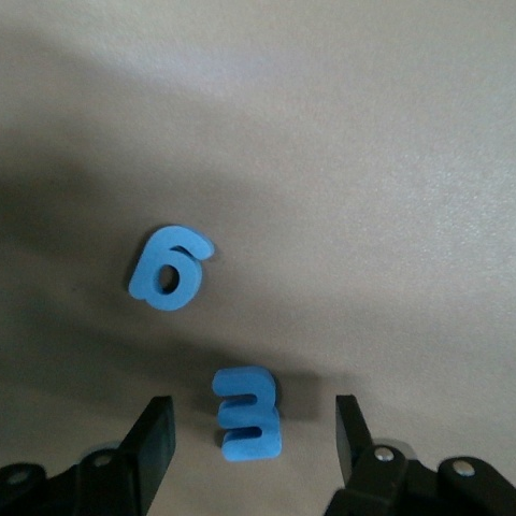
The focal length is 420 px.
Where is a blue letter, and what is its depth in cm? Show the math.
Position in the image: (246, 415)
Edges: (242, 366), (252, 459)
Size in pixels = √((252 − 242)² + (459 − 366)²) = 94 px
True size ≈ 3.8 cm
Depth = focal length × true size / size in pixels = 420 × 3.8 / 94 = 17.0 cm
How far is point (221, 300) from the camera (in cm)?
16.3
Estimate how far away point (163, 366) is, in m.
0.167
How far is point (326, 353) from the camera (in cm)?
16.5
